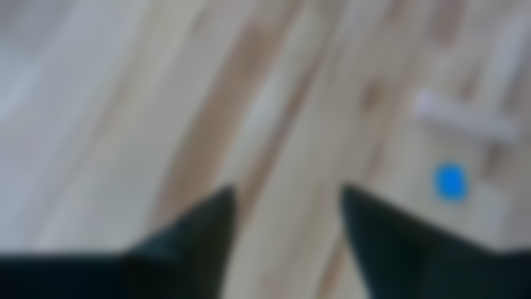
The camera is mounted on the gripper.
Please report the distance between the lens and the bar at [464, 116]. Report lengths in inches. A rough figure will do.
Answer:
From the look of it, the bar at [464, 116] is 12 inches from the camera.
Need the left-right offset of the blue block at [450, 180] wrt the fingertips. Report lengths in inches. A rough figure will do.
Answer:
Taken left-right from the claw, the blue block at [450, 180] is located 7 inches right.
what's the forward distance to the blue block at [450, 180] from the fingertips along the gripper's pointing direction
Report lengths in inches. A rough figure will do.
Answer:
In the pointing direction, the distance still to close between the jaws and the blue block at [450, 180] is 6 inches.
